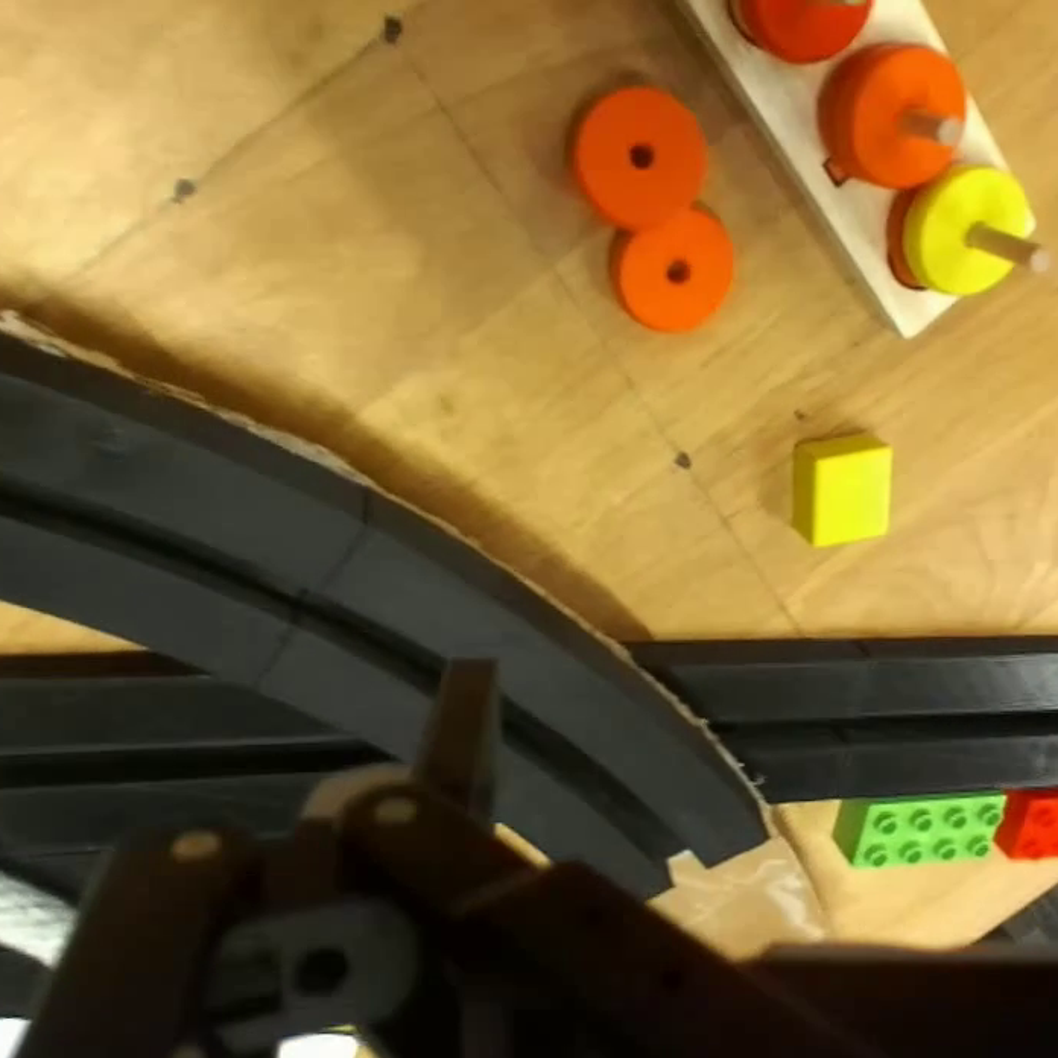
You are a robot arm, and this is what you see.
How wide is the yellow block at 844,490 where the fingers would close on it (m)?
Answer:
0.034 m.
Work out how far the wooden platform at 865,228 is from the yellow block at 844,490. (Unit: m)
Answer:
0.085 m.
What's the distance from my viewpoint to the wooden platform at 865,228 (m)?
Answer:
0.333 m.
